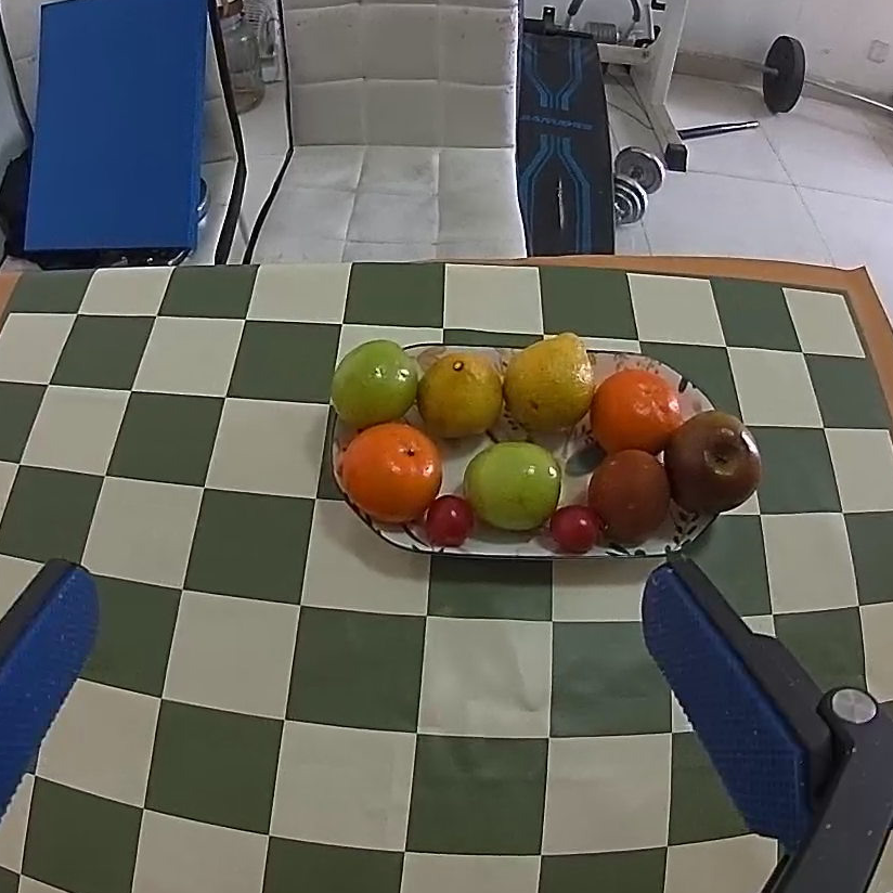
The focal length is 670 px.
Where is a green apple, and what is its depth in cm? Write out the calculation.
Position in the image: (376, 380)
Endpoints: (330, 394), (422, 370)
Size in the image = √((422 - 330)² + (394 - 370)²) = 95 px
Actual size ≈ 6.0 cm
Depth = focal length × actual size / size in the image = 670 × 6.0 / 95 = 42.3 cm
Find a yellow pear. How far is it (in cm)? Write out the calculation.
Position in the image: (549, 380)
Endpoints: (546, 337), (552, 433)
Size in the image = √((552 - 546)² + (433 - 337)²) = 96 px
Actual size ≈ 6.2 cm
Depth = focal length × actual size / size in the image = 670 × 6.2 / 96 = 43.3 cm
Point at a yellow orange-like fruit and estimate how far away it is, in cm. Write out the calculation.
Position in the image: (458, 395)
Endpoints: (460, 352), (460, 440)
Size in the image = 440 - 352 = 88 px
Actual size ≈ 5.6 cm
Depth = focal length × actual size / size in the image = 670 × 5.6 / 88 = 42.6 cm
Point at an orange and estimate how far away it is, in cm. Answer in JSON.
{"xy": [634, 410], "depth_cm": 40.1}
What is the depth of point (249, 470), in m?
0.453
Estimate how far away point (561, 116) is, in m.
1.562
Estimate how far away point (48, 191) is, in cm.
94.9
